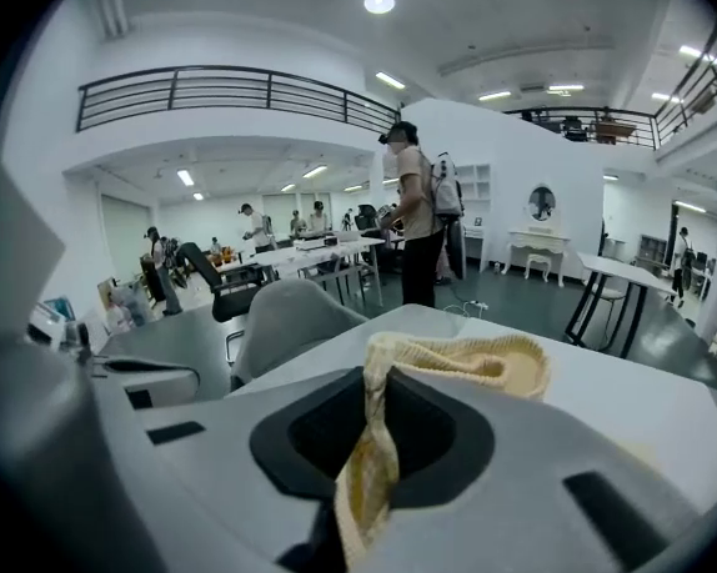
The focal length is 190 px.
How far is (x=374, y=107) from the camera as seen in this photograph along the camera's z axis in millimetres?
3299

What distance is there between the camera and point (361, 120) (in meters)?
3.217

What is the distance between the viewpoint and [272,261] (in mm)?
1368

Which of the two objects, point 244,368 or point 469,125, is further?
point 469,125

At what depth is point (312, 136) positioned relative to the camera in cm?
265.9

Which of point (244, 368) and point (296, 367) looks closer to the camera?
point (296, 367)

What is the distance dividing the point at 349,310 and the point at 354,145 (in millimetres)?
3701

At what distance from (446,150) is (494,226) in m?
1.804

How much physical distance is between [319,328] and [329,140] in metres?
3.481

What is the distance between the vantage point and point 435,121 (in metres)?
2.923

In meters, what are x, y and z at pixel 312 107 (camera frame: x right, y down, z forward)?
(-0.909, -3.232, 2.598)

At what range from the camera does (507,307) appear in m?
1.765

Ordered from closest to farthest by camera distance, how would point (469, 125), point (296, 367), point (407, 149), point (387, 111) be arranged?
point (296, 367) < point (407, 149) < point (469, 125) < point (387, 111)

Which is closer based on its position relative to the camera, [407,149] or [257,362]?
[257,362]

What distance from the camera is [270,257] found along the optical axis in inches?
59.28

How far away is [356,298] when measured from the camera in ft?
7.662

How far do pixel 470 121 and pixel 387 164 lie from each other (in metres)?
2.234

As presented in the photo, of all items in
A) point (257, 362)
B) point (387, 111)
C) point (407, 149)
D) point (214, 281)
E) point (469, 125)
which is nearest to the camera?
point (257, 362)

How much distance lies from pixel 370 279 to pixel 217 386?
2366 millimetres

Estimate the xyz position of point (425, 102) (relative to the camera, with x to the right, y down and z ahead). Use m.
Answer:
(1.387, -4.006, 2.903)

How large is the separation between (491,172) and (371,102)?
3.091 meters

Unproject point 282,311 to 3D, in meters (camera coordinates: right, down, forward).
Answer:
(-0.290, 0.097, 0.706)

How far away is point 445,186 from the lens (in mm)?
966
